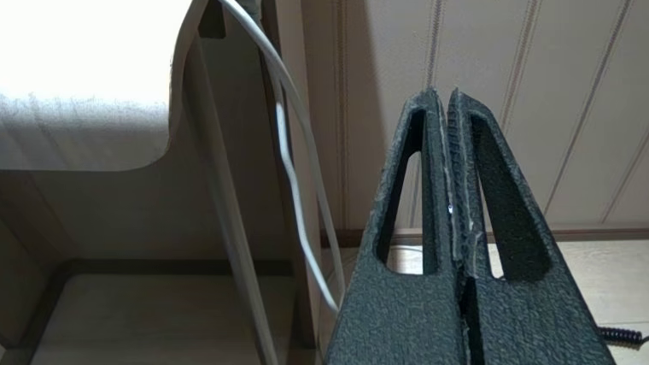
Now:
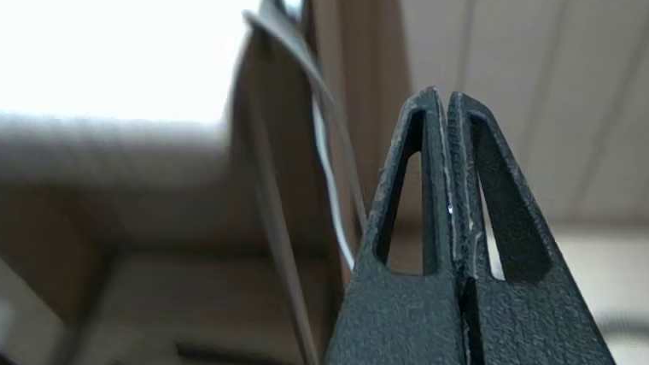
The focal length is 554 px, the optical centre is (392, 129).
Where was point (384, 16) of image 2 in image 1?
[349, 14]
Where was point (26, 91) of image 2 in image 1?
out of view
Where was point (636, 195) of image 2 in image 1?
[606, 199]
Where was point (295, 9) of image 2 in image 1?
out of view
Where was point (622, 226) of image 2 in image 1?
[592, 231]
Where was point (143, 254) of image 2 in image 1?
[94, 273]
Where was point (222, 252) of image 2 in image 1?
[180, 269]
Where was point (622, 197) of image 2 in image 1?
[593, 202]
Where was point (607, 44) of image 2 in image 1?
[576, 42]
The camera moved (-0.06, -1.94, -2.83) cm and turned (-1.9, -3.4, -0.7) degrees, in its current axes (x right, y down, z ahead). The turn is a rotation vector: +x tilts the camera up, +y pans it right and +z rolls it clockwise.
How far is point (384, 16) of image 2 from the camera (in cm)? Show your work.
In image 1: (349, 14)
Lens distortion: small
With the camera's turn undone = (349, 14) rotated by (1.9, 3.4, 0.7) degrees = (383, -5)
Disparity in y = -5 − 16 = -21 px
Pixels from centre = -5 − 129 = -134 px
Depth = (focal length × move down − pixels from centre × move ahead) / disparity = (554 × (-1.94) − (-134) × (-2.83)) / (-21) = (-1074.76 − 379.22) / (-21) = -1453.98 / (-21) = 69.2 cm
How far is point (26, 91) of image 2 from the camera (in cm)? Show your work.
In image 1: out of view, so can't triangulate
Estimated depth ≈ 28.2 cm
